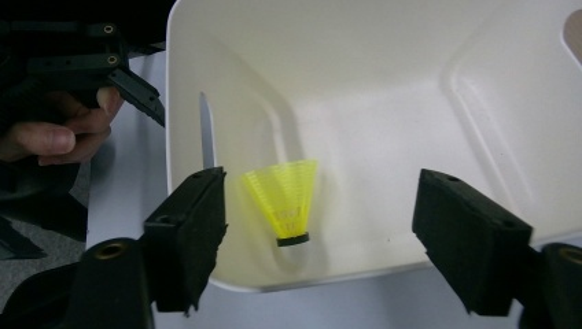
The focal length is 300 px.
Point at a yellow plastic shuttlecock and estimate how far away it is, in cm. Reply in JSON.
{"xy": [279, 183], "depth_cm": 22.2}
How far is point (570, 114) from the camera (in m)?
0.210
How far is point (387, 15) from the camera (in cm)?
23.4
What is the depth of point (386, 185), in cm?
26.7
